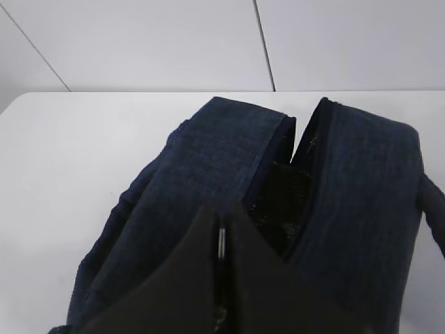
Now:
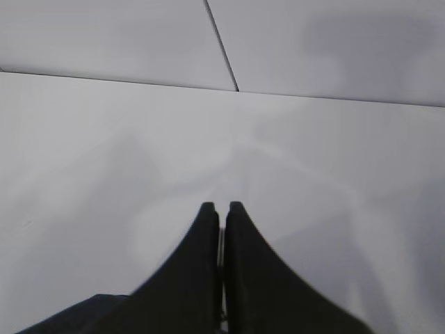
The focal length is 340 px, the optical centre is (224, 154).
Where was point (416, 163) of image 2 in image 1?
[420, 124]
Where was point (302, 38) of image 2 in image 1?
[329, 39]
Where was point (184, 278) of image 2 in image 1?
on the gripper
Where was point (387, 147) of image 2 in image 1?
[397, 116]
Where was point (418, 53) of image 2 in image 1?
[413, 43]
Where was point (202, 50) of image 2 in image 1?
[251, 55]
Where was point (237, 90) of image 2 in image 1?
[274, 90]
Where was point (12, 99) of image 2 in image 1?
[83, 111]
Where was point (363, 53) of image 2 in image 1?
[374, 47]
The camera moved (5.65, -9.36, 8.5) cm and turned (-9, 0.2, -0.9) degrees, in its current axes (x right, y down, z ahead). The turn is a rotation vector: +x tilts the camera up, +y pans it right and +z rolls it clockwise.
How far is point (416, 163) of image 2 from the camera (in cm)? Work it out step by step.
In image 1: (420, 124)
Lens distortion: small
With the camera's turn undone = (420, 124) rotated by (9, -0.2, 0.9) degrees = (424, 72)
Shift in y = 72 − 163 = -91 px
Pixels from centre = 72 − 154 = -82 px
Depth = (focal length × move down − pixels from centre × move ahead) ÷ shift = (340 × (-9.36) − (-82) × 8.5) ÷ (-91) = (-3182.4 − (-697)) ÷ (-91) = -2485.4 ÷ (-91) = 27.3 cm
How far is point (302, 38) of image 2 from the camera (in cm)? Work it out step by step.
In image 1: (329, 39)
Lens distortion: small
With the camera's turn undone = (329, 39) rotated by (9, -0.2, 0.9) degrees = (337, -22)
Shift in y = -22 − 38 = -60 px
Pixels from centre = -22 − 154 = -176 px
Depth = (focal length × move down − pixels from centre × move ahead) ÷ shift = (340 × (-9.36) − (-176) × 8.5) ÷ (-60) = (-3182.4 − (-1496)) ÷ (-60) = -1686.4 ÷ (-60) = 28.1 cm
